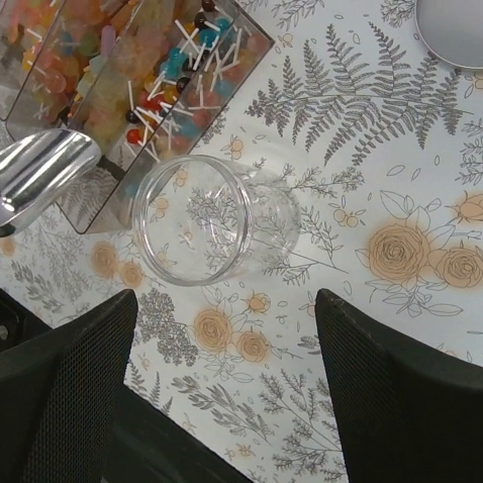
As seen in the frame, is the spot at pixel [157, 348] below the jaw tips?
yes
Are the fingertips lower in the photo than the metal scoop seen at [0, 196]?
yes
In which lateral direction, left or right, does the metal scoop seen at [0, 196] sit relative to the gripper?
left
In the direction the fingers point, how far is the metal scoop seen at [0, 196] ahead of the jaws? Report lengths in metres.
roughly 0.122 metres
